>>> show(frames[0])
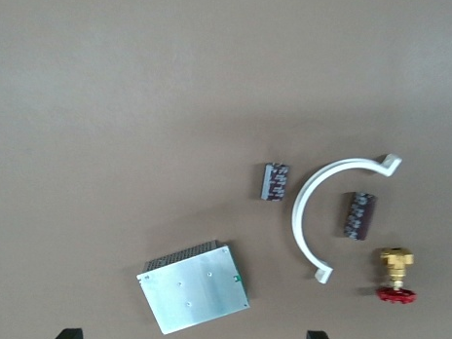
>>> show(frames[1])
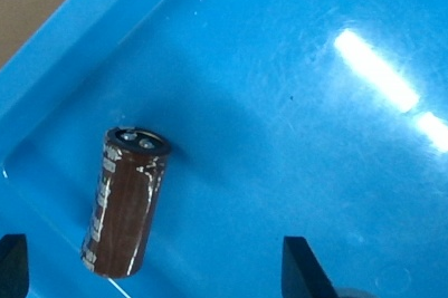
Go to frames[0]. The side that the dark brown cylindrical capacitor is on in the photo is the right.
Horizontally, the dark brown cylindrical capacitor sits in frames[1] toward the left.
